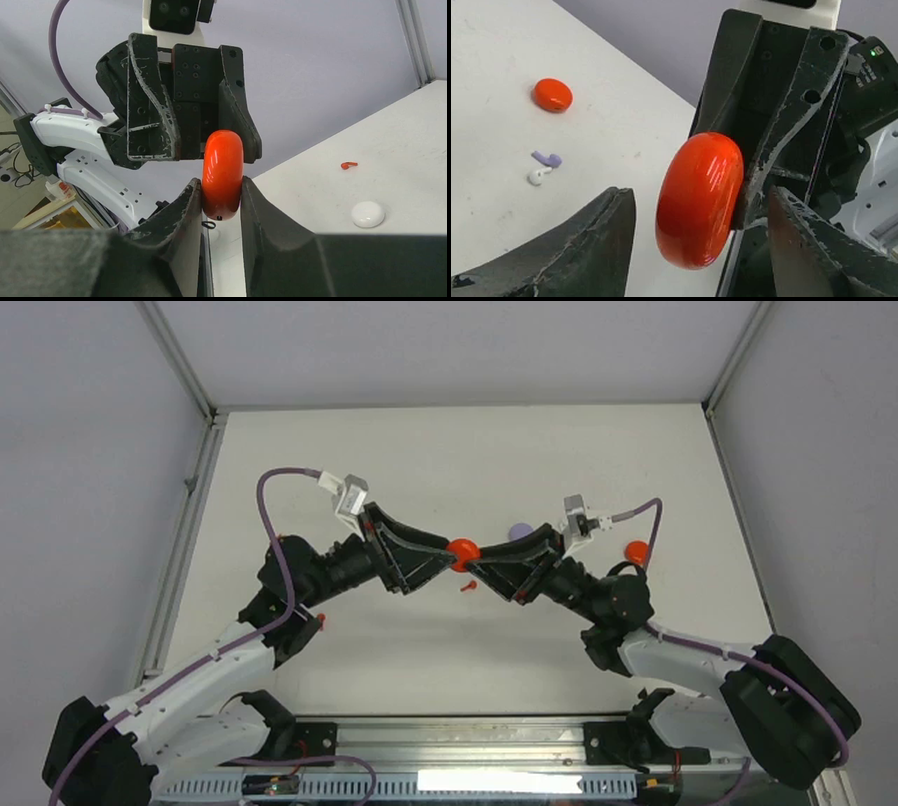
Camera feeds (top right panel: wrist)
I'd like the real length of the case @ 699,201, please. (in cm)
About 4.7 centimeters
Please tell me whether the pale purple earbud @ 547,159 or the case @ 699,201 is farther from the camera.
The pale purple earbud
